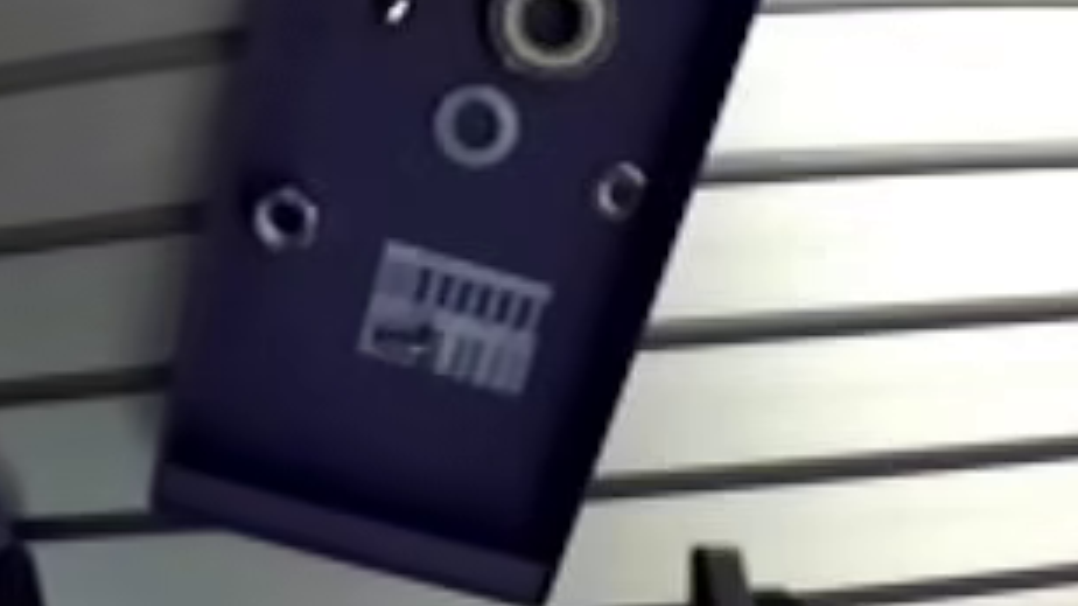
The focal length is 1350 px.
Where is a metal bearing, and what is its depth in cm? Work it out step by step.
Pixel: (551, 5)
Endpoints: (491, 17), (617, 17)
Size in the image = 617 − 491 = 126 px
True size ≈ 3.4 cm
Distance = focal length × true size / size in the image = 1350 × 3.4 / 126 = 36.4 cm
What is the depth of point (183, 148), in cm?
37.4
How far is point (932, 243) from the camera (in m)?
0.396
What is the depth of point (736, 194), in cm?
38.8
